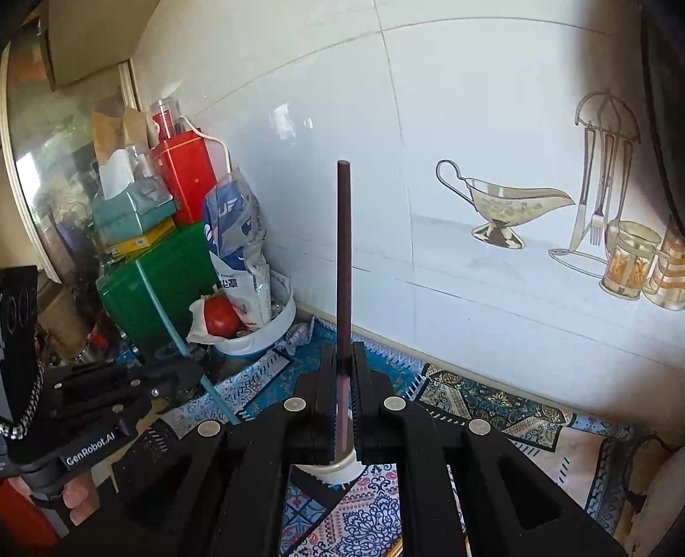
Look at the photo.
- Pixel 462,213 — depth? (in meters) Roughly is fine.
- Somewhere near 0.25 m.
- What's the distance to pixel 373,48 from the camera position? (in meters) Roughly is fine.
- About 0.19 m from the camera.
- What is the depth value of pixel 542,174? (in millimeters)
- Pixel 542,174 sits about 173 mm away.
